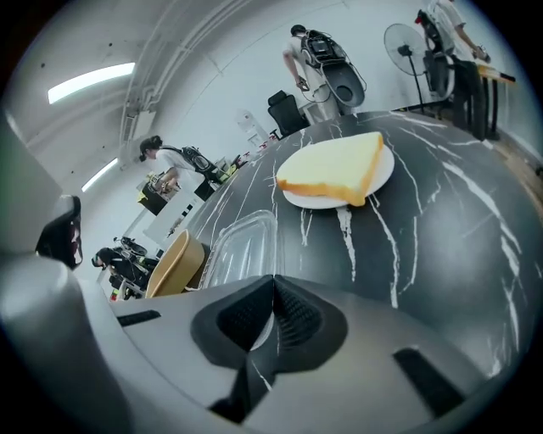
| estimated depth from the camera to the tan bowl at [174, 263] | 16.6 centimetres. |
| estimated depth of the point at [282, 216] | 16.6 centimetres. |
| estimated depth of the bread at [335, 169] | 12.0 centimetres. |
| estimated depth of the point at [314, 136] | 29.2 centimetres. |
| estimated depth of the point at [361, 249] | 8.7 centimetres. |
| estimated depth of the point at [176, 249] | 25.1 centimetres. |
